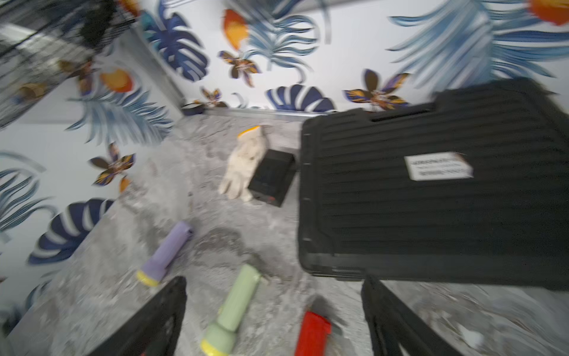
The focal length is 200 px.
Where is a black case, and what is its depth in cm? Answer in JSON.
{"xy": [431, 200], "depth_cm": 25.7}
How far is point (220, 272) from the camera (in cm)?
37.4
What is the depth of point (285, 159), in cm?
41.0
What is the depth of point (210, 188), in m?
0.499
